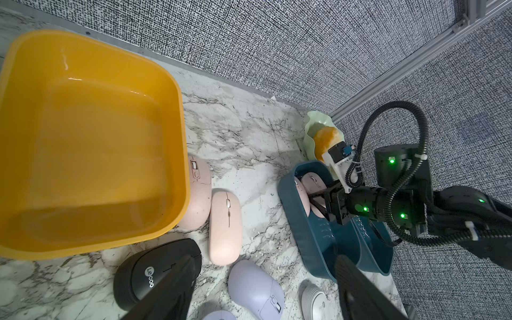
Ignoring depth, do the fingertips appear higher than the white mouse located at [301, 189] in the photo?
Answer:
No.
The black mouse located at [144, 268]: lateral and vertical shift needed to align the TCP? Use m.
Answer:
It needs 0.131m to the left and 0.102m down.
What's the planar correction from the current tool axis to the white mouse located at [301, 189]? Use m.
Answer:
Move 0.086m to the right and 0.133m down.
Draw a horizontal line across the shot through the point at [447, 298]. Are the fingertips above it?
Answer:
Yes.
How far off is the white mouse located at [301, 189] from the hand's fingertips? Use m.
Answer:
Close to 0.302m.
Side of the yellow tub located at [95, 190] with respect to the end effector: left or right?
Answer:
I'd say left.
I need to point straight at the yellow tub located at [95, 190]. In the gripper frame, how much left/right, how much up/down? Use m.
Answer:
Shift 0.206m to the left and 0.040m down.
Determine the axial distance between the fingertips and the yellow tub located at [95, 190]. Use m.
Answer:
0.120m in the pointing direction.
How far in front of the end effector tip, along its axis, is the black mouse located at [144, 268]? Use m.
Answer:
I'd say 0.067m.
